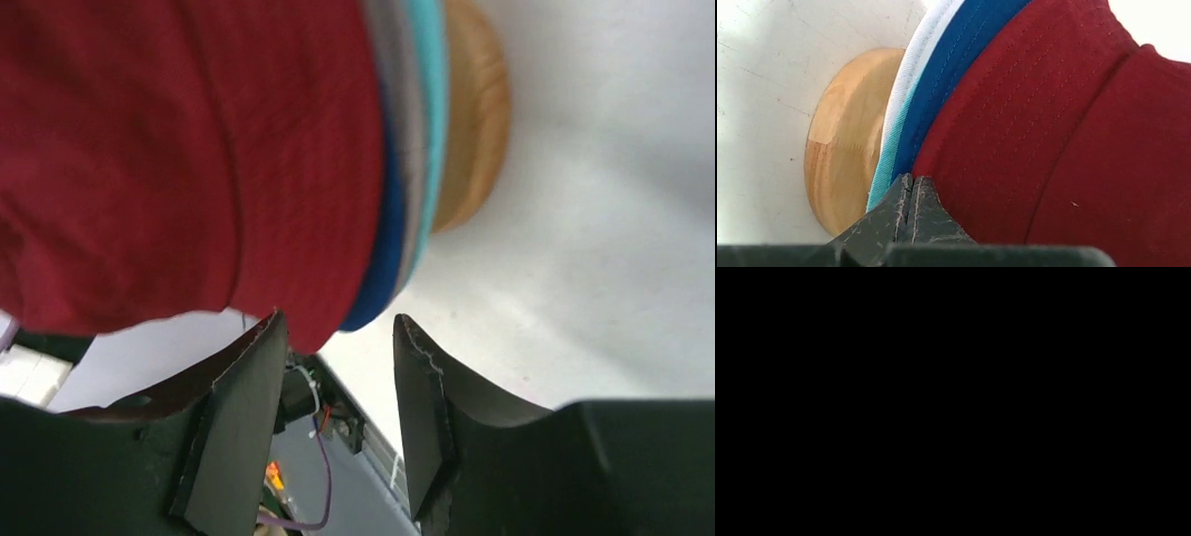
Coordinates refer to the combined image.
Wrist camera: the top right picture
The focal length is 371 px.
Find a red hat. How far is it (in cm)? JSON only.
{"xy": [1087, 130], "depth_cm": 17.5}
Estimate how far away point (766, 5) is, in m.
0.189
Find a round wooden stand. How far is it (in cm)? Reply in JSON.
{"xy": [842, 168], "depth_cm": 22.0}
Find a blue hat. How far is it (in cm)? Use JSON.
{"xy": [975, 35], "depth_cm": 17.0}
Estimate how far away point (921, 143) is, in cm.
15.6
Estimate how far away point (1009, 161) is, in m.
0.167
